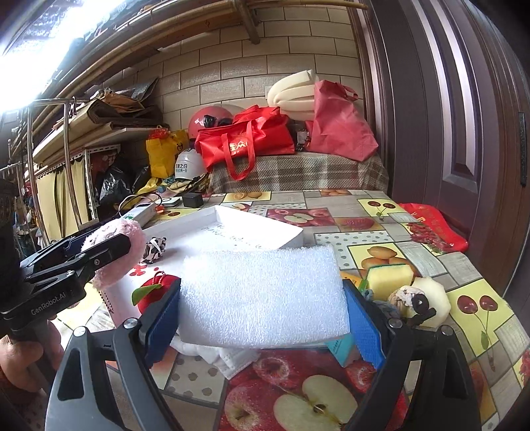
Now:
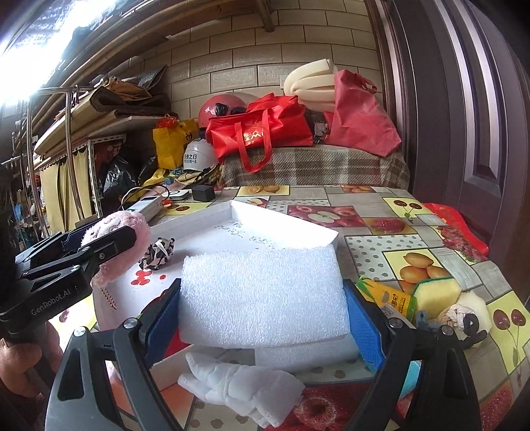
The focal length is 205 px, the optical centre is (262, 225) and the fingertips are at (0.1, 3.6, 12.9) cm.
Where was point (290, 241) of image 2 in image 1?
[265, 240]
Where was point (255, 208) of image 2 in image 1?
[238, 212]
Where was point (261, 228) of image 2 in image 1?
[241, 229]
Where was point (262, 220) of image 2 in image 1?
[243, 222]
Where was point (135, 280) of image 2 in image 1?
[133, 272]
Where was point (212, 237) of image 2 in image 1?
[198, 237]
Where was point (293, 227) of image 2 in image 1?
[270, 228]
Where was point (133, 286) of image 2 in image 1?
[131, 277]
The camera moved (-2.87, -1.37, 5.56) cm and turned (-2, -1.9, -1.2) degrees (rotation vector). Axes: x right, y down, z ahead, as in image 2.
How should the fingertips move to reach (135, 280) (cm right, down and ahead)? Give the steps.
In image 1: (133, 272)
Lens distortion: significant, but it mostly cancels in the depth
Without the rotation = (133, 272) rotated by (2, 1.9, 1.2) degrees = (142, 261)
Disparity in y = 261 - 280 = -19 px
Pixels from centre = 261 - 225 = 36 px
Depth = (focal length * move down - pixels from centre * move ahead) / disparity = (205 * (-1.37) - 36 * 5.56) / (-19) = (-280.85 - 200.16) / (-19) = -481.01 / (-19) = 25.3 cm
Right of the camera: about -18.7 cm
Down from the camera: about 8.1 cm
From the fingertips = (right, down, depth) - fingertips = (-18.7, 8.1, 25.3) - (0.1, 3.6, 12.9) = (-18.8, 4.5, 12.4) cm
If I closed now, would that point be between the fingertips? no
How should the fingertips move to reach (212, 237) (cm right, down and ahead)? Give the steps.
In image 1: (198, 237)
Lens distortion: small
Without the rotation = (198, 237) rotated by (2, 1.9, 1.2) degrees = (205, 228)
Disparity in y = 228 - 237 = -9 px, too small to triangulate
Depth by eye: about 36.5 cm
Right of the camera: about -9.1 cm
Down from the camera: about 2.2 cm
From the fingertips = (right, down, depth) - fingertips = (-9.1, 2.2, 36.5) - (0.1, 3.6, 12.9) = (-9.2, -1.4, 23.6) cm
If I closed now, would that point be between the fingertips? no
